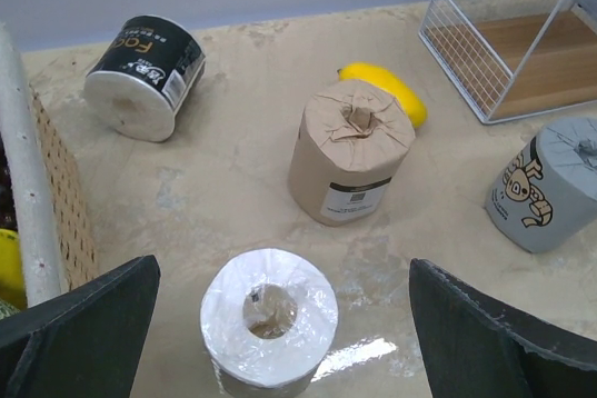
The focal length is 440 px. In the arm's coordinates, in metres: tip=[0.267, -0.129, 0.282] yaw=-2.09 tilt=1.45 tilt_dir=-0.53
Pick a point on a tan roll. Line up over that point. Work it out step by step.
Tan roll: at (357, 133)
Going straight down, the gripper lands at: (270, 379)
Offset right in the image ≈ 0.069 m
Offset up in the image ≈ 0.208 m
Image right, in the arm's axes = (cos(yaw), sin(yaw)) = (cos(-2.09), sin(-2.09)) = (-0.496, -0.868)
Image up, in the arm's axes = (-sin(yaw), cos(yaw)) = (0.868, -0.496)
Move = offset right × image right + offset up × image up = 0.069 × (-0.496, -0.868) + 0.208 × (0.868, -0.496) = (0.146, -0.163) m
Target = tip + move = (0.267, -0.129) + (0.146, -0.163) = (0.413, -0.292) m
Distance to move = √(0.146² + (-0.163)²) = 0.219 m
Lined up to begin with (within 0.02 m)? 0.219 ≥ 0.02, so no
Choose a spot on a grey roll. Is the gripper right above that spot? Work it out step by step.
Grey roll: at (579, 167)
Going straight down, the gripper lands at: (270, 379)
Offset right in the image ≈ 0.282 m
Offset up in the image ≈ 0.189 m
Image right, in the arm's axes = (cos(yaw), sin(yaw)) = (cos(-2.09), sin(-2.09)) = (-0.496, -0.868)
Image up, in the arm's axes = (-sin(yaw), cos(yaw)) = (0.868, -0.496)
Move = offset right × image right + offset up × image up = 0.282 × (-0.496, -0.868) + 0.189 × (0.868, -0.496) = (0.024, -0.339) m
Target = tip + move = (0.267, -0.129) + (0.024, -0.339) = (0.291, -0.468) m
Distance to move = √(0.024² + (-0.339)²) = 0.340 m
Lined up (within 0.02 m)? 0.340 ≥ 0.02, so no
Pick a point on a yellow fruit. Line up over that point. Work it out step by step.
Yellow fruit: at (411, 100)
Going straight down, the gripper lands at: (270, 379)
Offset right in the image ≈ 0.157 m
Offset up in the image ≈ 0.329 m
Image right, in the arm's axes = (cos(yaw), sin(yaw)) = (cos(-2.09), sin(-2.09)) = (-0.496, -0.868)
Image up, in the arm's axes = (-sin(yaw), cos(yaw)) = (0.868, -0.496)
Move = offset right × image right + offset up × image up = 0.157 × (-0.496, -0.868) + 0.329 × (0.868, -0.496) = (0.208, -0.299) m
Target = tip + move = (0.267, -0.129) + (0.208, -0.299) = (0.475, -0.428) m
Distance to move = √(0.208² + (-0.299)²) = 0.364 m
Lined up to begin with (within 0.02 m)? 0.364 ≥ 0.02, so no
